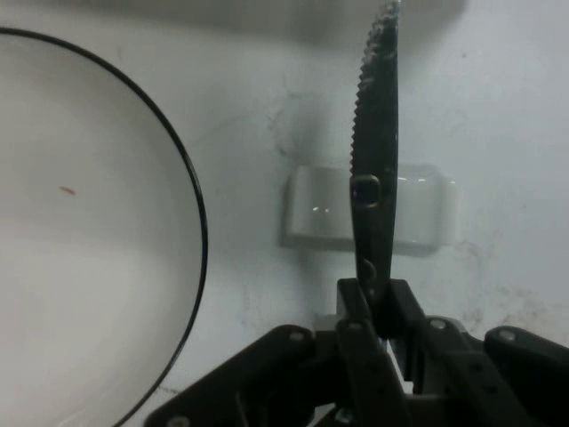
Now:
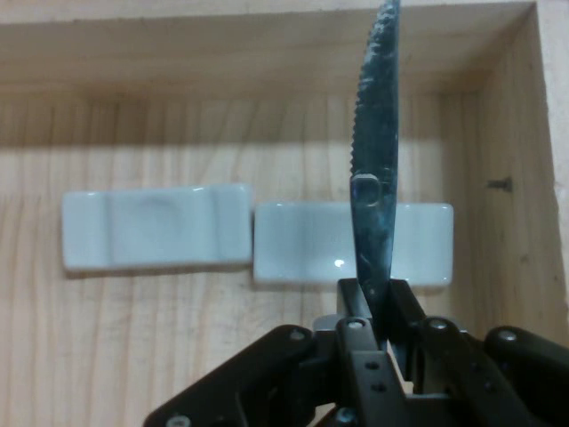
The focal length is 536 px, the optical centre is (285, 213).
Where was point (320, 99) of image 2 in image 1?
out of view
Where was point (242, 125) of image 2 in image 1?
out of view
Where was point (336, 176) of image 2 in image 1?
out of view
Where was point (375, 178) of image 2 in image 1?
moved
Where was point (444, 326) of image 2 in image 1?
on the gripper
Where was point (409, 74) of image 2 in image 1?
out of view
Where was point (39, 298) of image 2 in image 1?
out of view
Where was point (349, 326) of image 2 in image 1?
on the gripper
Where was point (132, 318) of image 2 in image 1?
out of view
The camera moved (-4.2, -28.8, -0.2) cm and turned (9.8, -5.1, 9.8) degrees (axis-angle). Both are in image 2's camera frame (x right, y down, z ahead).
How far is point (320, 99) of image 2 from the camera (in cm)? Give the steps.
Match in image 1: out of view, so can't triangulate
Depth by eye ≈ 33.3 cm
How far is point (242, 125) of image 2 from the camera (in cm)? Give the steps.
Match in image 1: out of view, so can't triangulate
Depth by eye ≈ 33.3 cm
